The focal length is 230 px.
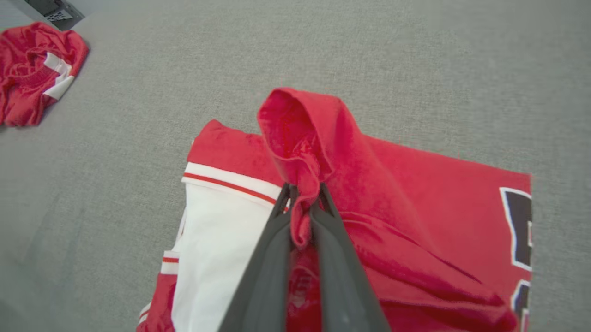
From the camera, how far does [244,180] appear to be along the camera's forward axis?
182 mm

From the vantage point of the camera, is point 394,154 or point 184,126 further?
point 184,126

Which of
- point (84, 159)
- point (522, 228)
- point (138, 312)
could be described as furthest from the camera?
point (84, 159)

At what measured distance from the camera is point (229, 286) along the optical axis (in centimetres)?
15.7

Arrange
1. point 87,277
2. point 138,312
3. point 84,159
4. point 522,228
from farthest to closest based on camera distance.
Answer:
point 84,159, point 87,277, point 138,312, point 522,228

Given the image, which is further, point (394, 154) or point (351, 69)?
point (351, 69)

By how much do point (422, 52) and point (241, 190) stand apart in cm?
21.3

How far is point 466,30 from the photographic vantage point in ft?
0.723

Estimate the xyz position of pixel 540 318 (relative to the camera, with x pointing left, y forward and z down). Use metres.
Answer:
(-0.156, 0.134, 0.098)

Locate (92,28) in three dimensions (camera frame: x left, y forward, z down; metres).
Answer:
(0.350, 0.375, -0.237)

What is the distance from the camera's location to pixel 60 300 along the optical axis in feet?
0.719

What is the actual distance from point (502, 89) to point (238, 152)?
23.1cm

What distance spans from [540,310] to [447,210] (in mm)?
85

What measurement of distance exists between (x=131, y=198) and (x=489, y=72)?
356 mm

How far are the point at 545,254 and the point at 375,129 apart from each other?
14.3 centimetres

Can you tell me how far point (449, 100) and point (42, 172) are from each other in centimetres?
45.7

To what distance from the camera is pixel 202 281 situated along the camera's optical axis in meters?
0.163

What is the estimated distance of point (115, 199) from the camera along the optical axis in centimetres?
22.7

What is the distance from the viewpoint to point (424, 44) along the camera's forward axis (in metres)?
0.220

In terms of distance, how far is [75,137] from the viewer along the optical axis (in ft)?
0.894

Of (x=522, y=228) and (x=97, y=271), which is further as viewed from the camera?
(x=97, y=271)

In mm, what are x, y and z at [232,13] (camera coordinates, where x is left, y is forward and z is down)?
(85, 303, -205)

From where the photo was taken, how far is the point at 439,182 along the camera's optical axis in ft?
0.522
